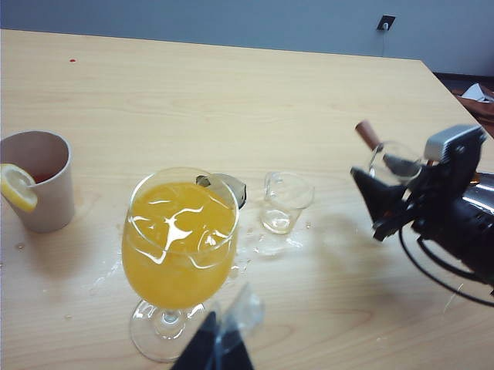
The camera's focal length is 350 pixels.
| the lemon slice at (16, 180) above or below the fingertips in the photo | above |
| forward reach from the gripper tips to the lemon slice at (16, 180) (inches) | 7.9 |
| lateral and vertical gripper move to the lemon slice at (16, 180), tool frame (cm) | left by 19.7 / down by 6.4 |
